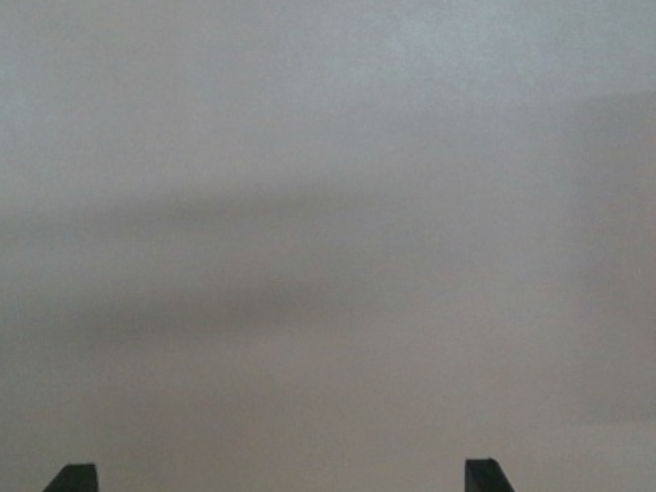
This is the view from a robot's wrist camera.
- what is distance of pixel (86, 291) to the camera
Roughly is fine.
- 64 cm.
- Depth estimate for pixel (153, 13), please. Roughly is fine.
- 57 cm.
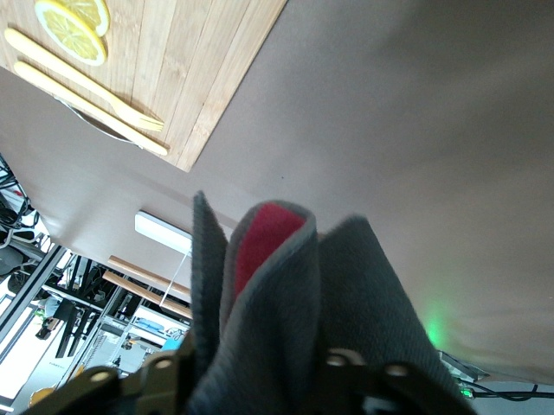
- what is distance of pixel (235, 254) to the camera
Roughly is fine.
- 14 cm.
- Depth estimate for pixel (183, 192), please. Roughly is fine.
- 52 cm.
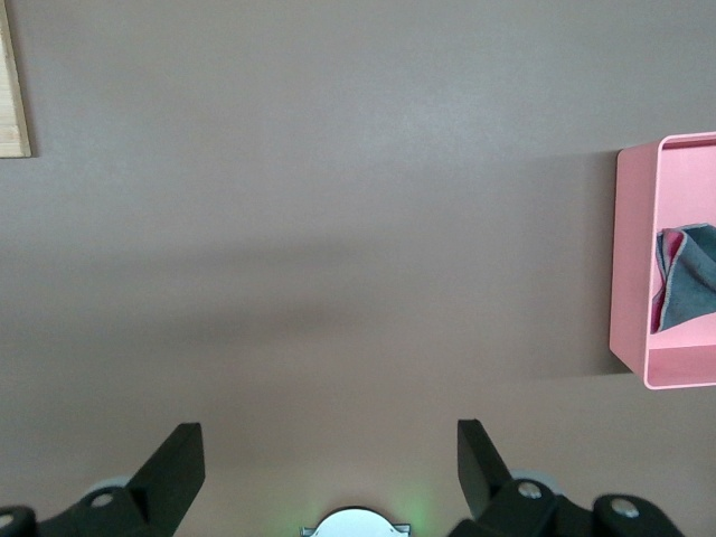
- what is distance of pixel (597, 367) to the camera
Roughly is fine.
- 66 cm.
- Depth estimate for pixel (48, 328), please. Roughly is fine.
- 66 cm.
